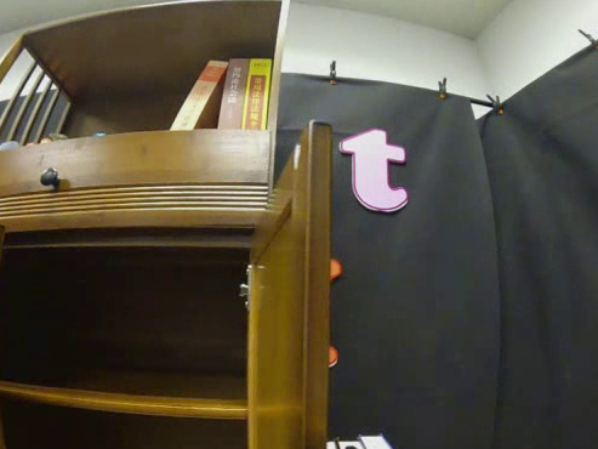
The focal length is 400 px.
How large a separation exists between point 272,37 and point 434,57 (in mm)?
1533

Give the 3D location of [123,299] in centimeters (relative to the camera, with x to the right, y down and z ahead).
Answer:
(-39.4, 17.2, 78.8)

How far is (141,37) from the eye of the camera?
2.523 ft

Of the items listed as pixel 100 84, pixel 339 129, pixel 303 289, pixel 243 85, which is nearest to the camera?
pixel 303 289

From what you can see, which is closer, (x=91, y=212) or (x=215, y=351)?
(x=91, y=212)

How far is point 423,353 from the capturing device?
3.046 feet

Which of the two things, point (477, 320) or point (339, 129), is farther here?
point (339, 129)

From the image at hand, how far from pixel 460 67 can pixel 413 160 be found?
1275 mm

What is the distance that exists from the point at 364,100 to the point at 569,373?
3.590 feet

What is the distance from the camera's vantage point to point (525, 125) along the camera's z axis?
1050 millimetres

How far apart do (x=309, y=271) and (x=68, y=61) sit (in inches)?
40.20

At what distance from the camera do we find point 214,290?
2.634 feet

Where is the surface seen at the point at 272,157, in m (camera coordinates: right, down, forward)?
(-0.034, -0.101, 0.501)

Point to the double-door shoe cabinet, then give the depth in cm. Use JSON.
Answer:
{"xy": [106, 192], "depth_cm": 45.4}

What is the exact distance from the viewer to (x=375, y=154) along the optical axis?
44.73 inches

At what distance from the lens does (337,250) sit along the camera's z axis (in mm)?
1016

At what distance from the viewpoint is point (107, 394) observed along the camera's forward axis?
0.407 m

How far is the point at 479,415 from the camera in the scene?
0.863 metres
